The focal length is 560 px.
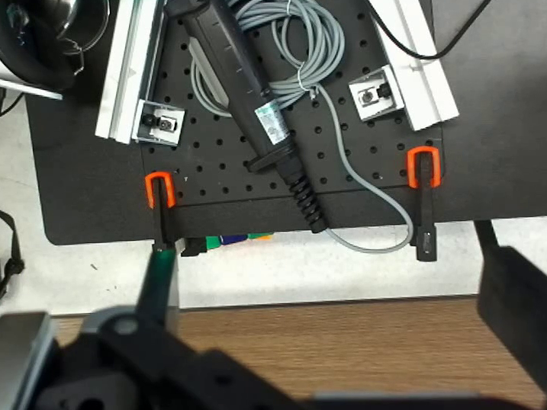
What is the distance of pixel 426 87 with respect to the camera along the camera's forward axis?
529 millimetres

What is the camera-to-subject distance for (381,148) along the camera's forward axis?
0.563 metres

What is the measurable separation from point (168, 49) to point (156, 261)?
495 mm

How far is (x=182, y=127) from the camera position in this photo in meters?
0.602

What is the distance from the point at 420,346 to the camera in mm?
609

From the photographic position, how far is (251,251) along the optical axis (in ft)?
4.200

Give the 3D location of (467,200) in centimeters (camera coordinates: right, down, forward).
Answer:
(18.9, -0.4, 56.2)

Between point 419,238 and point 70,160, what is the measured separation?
0.396 m

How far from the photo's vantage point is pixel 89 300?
4.864ft

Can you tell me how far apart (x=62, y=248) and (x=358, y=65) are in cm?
116.2

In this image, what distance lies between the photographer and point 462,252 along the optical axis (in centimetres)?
117.5

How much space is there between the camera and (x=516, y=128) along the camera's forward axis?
1.786 feet

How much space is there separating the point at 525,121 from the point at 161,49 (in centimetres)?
37.0

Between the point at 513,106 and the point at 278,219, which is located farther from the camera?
the point at 278,219

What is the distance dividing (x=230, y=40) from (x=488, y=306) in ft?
1.357

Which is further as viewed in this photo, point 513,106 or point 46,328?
point 513,106

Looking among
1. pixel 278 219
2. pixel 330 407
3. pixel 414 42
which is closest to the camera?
pixel 330 407

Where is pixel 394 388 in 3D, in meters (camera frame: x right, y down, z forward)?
(0.130, 0.200, 0.621)

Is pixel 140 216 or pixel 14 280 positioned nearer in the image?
pixel 140 216

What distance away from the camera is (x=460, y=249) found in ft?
3.859

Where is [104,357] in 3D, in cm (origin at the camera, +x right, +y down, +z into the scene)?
(-3.3, 3.0, 10.7)

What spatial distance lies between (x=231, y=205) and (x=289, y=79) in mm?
147

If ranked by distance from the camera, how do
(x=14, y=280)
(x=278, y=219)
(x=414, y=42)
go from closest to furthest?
1. (x=414, y=42)
2. (x=278, y=219)
3. (x=14, y=280)
